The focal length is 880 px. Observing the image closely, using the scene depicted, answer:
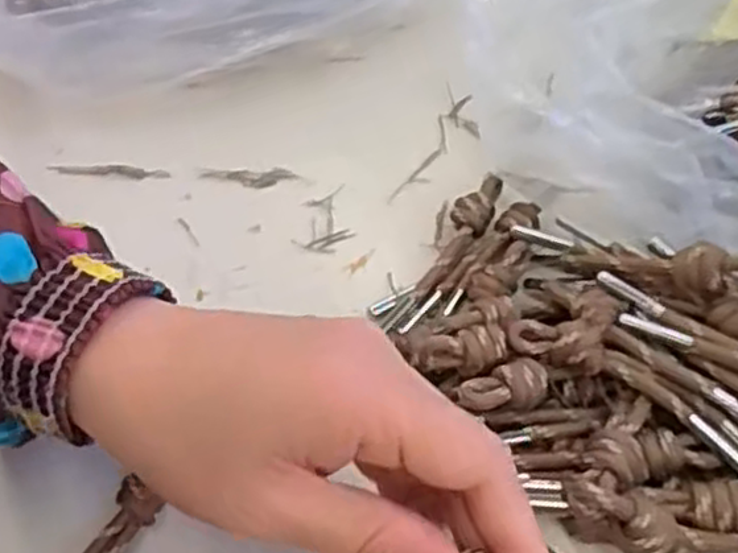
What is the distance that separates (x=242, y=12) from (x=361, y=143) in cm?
7.9

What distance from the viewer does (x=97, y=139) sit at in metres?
0.384

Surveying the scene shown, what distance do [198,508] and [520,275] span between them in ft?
0.549

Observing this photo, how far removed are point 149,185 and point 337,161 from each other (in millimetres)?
84

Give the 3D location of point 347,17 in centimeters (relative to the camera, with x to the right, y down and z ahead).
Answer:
(-1.0, -11.7, 39.3)

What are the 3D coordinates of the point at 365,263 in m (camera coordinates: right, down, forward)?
(-0.003, -0.006, 0.360)

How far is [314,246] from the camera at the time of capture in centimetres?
36.4

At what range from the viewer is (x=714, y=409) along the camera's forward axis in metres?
0.300

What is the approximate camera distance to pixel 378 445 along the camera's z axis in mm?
226

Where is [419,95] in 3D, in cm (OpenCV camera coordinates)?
(2.2, -8.5, 41.4)

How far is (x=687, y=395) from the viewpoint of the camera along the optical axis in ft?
0.992

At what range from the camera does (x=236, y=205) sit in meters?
0.374

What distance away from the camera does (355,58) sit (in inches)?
16.82

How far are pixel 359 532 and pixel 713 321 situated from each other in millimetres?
147

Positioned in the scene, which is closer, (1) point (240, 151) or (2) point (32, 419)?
(2) point (32, 419)

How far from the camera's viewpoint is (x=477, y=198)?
364mm

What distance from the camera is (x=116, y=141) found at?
38.5 cm

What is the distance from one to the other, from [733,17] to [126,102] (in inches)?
10.35

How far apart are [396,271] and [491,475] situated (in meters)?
0.143
